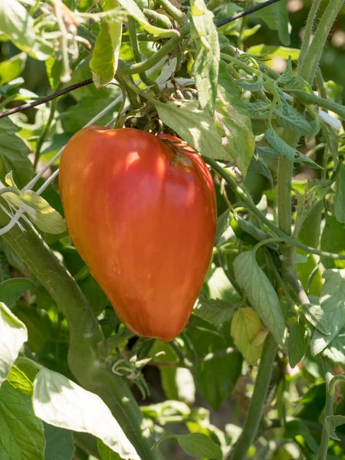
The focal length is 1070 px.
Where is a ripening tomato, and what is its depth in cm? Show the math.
Location: (140, 223)
Edge pixels: (110, 129), (175, 335)
Size in the image = sqrt((175 - 110)^2 + (335 - 129)^2) = 216 px
Real size ≈ 11.2 cm
Depth = focal length * real size / size in the image = 1070 * 11.2 / 216 = 55.5 cm
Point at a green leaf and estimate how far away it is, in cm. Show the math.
Location: (215, 368)
Edge pixels: (202, 320), (221, 403)
Size in the image = sqrt((221 - 202)^2 + (403 - 320)^2) = 85 px
Real size ≈ 6.2 cm
Depth = focal length * real size / size in the image = 1070 * 6.2 / 85 = 78.0 cm
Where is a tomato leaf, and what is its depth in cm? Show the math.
Location: (260, 293)
Edge pixels: (240, 254), (283, 341)
Size in the image = sqrt((283 - 240)^2 + (341 - 254)^2) = 97 px
Real size ≈ 5.3 cm
Depth = focal length * real size / size in the image = 1070 * 5.3 / 97 = 58.5 cm
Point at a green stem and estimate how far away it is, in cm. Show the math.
Location: (139, 56)
Edge pixels: (128, 18), (156, 93)
Size in the image = sqrt((156 - 128)^2 + (93 - 18)^2) = 80 px
Real size ≈ 4.0 cm
Depth = focal length * real size / size in the image = 1070 * 4.0 / 80 = 53.5 cm
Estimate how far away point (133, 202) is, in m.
0.542
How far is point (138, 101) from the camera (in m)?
0.565
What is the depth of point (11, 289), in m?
0.597
